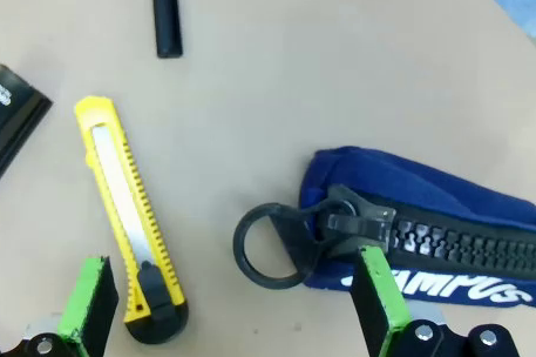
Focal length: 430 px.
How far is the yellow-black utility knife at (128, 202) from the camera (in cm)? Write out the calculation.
Actual size ≈ 14.4 cm
Endpoints: (104, 97), (162, 342)
Size in the image = √((162 - 104)² + (342 - 97)²) = 252 px
Distance = focal length × actual size / size in the image = 430 × 14.4 / 252 = 24.6 cm
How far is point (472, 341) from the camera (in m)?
0.082
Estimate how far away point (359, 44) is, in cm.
26.8
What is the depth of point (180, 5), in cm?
25.7
